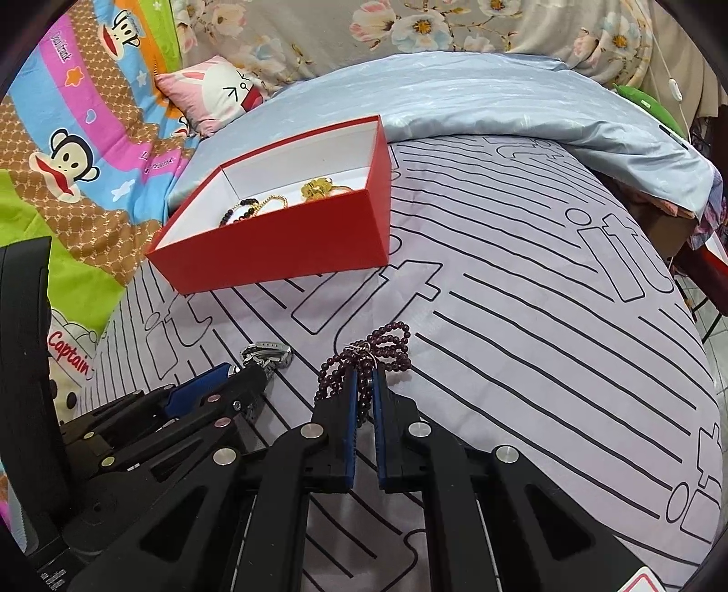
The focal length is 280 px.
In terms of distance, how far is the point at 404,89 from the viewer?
45.3 centimetres

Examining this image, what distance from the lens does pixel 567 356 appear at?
0.427 feet

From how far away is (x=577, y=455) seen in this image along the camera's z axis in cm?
9.8

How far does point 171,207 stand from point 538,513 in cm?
62.0

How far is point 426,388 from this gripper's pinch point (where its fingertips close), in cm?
3.7

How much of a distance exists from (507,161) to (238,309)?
31.7 centimetres

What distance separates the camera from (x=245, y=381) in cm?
14.0

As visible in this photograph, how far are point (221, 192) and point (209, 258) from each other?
17.6 centimetres

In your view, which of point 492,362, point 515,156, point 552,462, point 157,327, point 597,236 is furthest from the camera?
point 515,156

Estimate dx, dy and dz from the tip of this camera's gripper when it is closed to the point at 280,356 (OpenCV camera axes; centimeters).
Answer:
(-5.6, -0.4, 4.5)

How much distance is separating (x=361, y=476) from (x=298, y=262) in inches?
6.07

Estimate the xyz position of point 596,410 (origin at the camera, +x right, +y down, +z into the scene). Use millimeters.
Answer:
(125, 56, 107)

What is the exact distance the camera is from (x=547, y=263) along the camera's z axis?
169 mm

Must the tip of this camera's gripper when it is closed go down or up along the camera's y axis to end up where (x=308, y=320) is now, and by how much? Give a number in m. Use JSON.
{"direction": "up", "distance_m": 0.027}

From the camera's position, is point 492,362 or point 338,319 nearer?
point 492,362

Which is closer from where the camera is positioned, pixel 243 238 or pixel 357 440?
pixel 357 440

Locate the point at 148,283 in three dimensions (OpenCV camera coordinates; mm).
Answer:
(-301, -32, 303)

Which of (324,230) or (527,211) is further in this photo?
(527,211)

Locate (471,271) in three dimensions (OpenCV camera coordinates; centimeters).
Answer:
(7.3, -2.4, 18.4)

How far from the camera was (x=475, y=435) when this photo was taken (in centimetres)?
12.5

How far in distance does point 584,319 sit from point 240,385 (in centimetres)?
20.7

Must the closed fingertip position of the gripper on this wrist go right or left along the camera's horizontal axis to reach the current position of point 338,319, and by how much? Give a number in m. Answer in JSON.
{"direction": "left", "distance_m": 0.020}

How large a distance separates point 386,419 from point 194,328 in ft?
0.709

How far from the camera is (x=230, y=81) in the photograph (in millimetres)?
683

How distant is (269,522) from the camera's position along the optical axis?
41 millimetres

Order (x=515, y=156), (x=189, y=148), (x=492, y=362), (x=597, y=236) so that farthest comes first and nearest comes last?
(x=189, y=148) → (x=515, y=156) → (x=597, y=236) → (x=492, y=362)

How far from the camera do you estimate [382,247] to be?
193 mm
